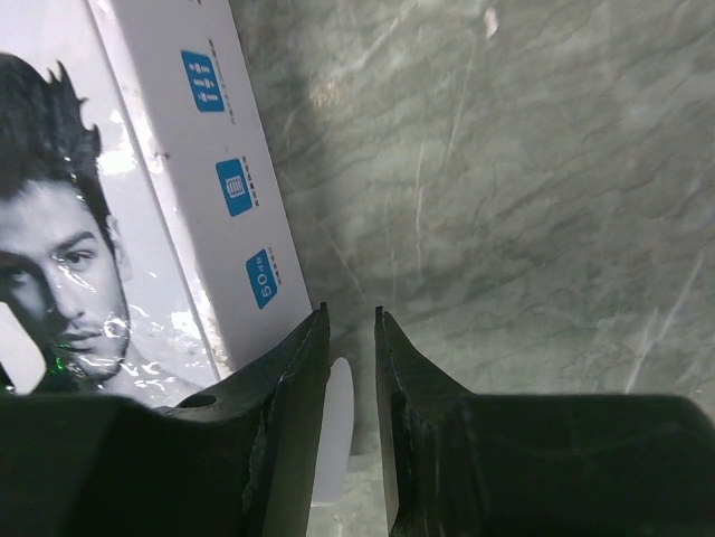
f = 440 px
Distance of pixel x=312, y=407 from the lens? Roughly is fine.
Maybe 12 cm.
Distance of pixel x=591, y=129 from the lens? Roughly is fine.
Maybe 13 cm.
Distance of pixel x=444, y=119 from the lens? Roughly is fine.
Maybe 14 cm.
Distance of pixel x=314, y=382 from the lens? Roughly is fine.
Maybe 13 cm.
Distance of pixel x=520, y=328 from the lens? Roughly is fine.
Maybe 16 cm.
